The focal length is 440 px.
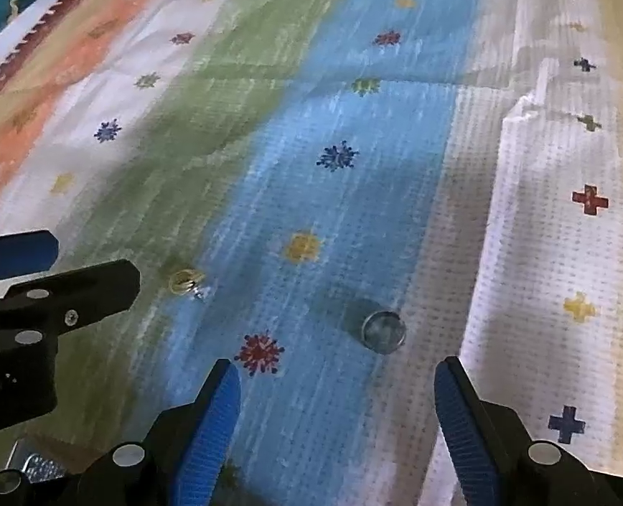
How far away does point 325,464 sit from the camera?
0.17 meters

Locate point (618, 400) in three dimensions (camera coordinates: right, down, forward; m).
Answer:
(0.135, 0.065, 0.154)

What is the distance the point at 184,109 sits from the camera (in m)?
0.30

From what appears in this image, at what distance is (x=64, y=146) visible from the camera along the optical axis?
1.035ft

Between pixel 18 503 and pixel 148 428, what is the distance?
0.15 metres

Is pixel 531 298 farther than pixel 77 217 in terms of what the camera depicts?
No

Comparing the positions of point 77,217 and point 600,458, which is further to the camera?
point 77,217

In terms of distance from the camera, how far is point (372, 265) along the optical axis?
21.2cm

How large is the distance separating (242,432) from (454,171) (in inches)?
6.67

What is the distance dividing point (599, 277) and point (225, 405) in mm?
178

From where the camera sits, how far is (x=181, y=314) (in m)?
0.22

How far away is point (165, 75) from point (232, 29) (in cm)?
6.9

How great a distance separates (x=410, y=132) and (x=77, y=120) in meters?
0.27

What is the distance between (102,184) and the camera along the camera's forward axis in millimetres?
282

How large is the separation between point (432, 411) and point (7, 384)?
157 millimetres

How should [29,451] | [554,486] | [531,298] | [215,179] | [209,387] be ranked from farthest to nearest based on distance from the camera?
[215,179] > [531,298] > [29,451] > [209,387] > [554,486]

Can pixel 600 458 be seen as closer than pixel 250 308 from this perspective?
Yes

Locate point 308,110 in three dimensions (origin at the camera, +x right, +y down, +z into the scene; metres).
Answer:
(-0.002, -0.090, 0.270)

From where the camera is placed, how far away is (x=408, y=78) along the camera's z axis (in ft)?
0.87

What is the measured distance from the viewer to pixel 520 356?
174 millimetres

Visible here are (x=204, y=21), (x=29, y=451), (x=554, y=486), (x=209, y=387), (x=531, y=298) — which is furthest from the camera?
(x=204, y=21)

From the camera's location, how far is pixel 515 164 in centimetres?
21.9

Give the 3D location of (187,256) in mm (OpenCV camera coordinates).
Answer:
(-68, 2, 239)
